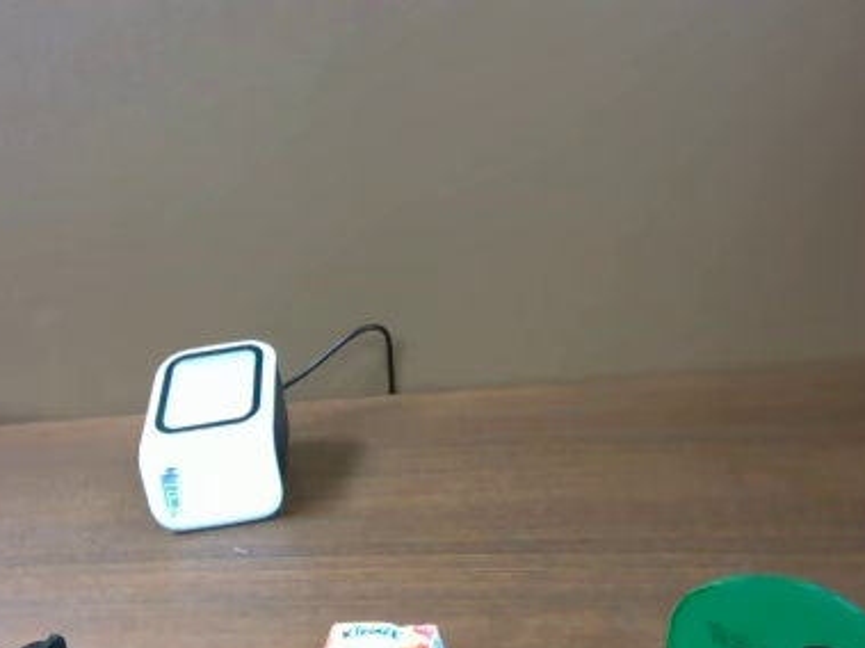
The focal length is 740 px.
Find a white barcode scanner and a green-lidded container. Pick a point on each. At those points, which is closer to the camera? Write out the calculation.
White barcode scanner: pixel (213, 443), depth ~ 47.5 cm
Green-lidded container: pixel (749, 619), depth ~ 23.0 cm
Comparison: 23.0 < 47.5
Closer to the camera: green-lidded container
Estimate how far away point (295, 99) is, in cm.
55.0
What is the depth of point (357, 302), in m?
0.62
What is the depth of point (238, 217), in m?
0.60
